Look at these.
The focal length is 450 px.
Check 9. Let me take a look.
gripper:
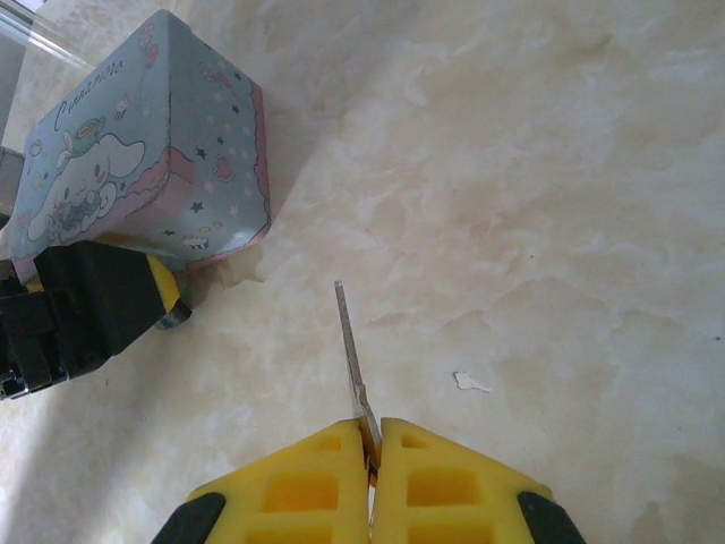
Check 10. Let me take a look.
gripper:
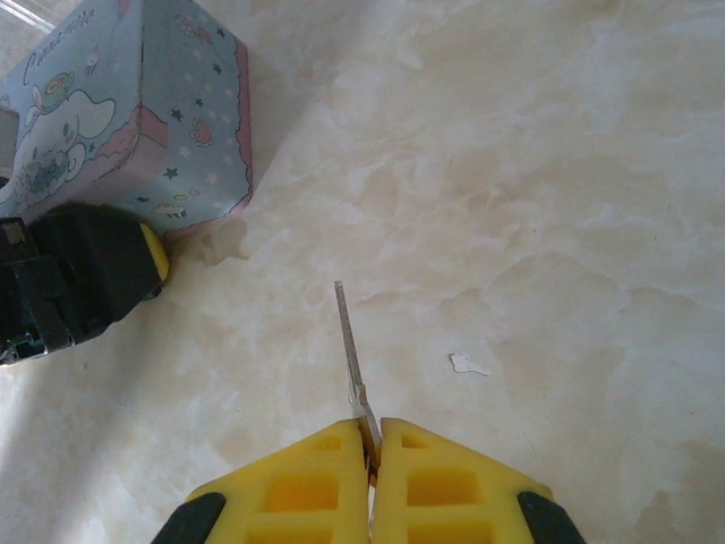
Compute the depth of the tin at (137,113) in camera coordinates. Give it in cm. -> 20.2cm
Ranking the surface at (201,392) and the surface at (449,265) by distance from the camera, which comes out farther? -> The surface at (201,392)
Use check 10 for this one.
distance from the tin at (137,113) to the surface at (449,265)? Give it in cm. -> 15.6cm
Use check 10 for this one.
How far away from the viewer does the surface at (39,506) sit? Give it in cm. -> 31.8cm
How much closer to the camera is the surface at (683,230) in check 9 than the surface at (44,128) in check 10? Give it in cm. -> 9.2cm
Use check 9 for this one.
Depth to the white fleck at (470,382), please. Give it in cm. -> 18.8cm
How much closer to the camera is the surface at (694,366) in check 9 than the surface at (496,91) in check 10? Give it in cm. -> 4.3cm
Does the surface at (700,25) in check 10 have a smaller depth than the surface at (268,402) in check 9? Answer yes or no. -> Yes
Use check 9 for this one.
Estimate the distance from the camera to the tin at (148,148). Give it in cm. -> 22.4cm
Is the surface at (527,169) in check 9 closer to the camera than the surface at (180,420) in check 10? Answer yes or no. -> Yes
